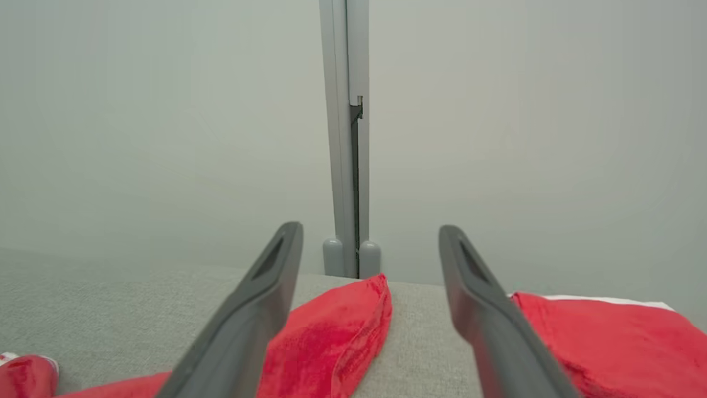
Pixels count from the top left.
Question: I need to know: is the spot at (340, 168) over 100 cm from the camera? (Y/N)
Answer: N.

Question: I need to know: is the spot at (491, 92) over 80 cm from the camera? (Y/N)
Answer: N.

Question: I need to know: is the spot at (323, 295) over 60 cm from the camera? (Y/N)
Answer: N.

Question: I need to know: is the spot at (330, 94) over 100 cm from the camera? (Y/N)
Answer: N.

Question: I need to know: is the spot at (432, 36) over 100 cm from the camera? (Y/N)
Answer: N.

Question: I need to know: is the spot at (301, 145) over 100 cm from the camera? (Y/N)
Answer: N.

